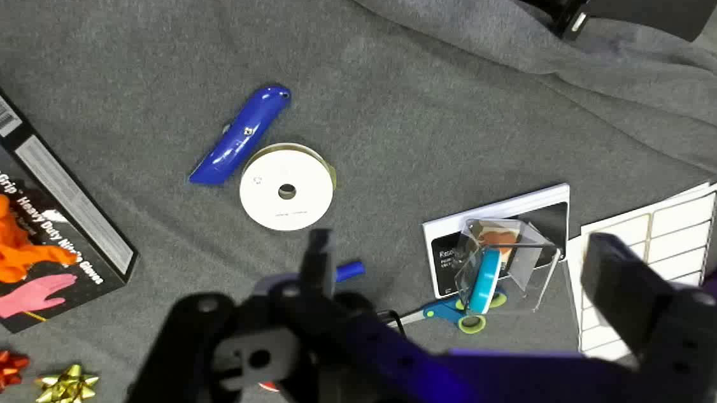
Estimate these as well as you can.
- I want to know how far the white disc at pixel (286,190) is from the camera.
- Approx. 20.7 inches.
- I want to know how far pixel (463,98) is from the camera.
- Approx. 20.7 inches.
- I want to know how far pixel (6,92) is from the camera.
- Approx. 17.5 inches.
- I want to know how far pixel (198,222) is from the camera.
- Approx. 21.5 inches.
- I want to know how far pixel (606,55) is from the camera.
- Approx. 20.0 inches.
